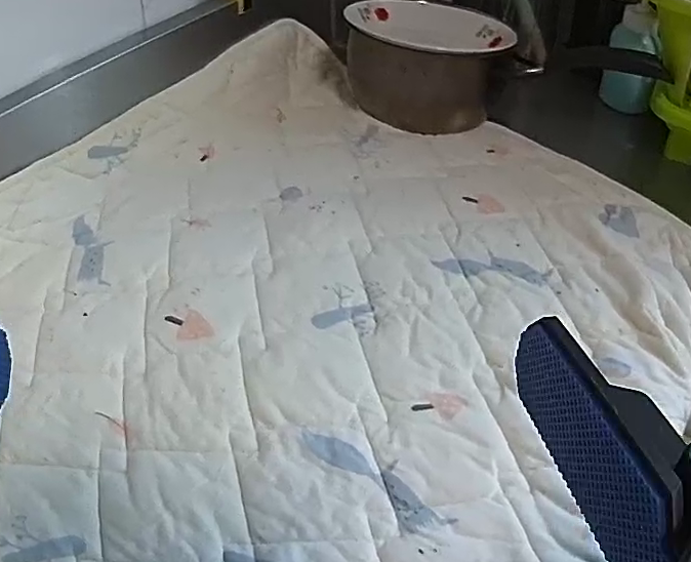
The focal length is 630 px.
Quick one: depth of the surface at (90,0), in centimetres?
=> Approximately 48.1 cm
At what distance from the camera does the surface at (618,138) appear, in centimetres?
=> Approximately 64.5 cm
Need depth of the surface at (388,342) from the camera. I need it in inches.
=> Approximately 17.0 in
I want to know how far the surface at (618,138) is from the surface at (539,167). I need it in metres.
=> Approximately 0.138 m
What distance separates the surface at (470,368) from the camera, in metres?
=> Approximately 0.415 m
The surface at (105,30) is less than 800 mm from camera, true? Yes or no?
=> Yes
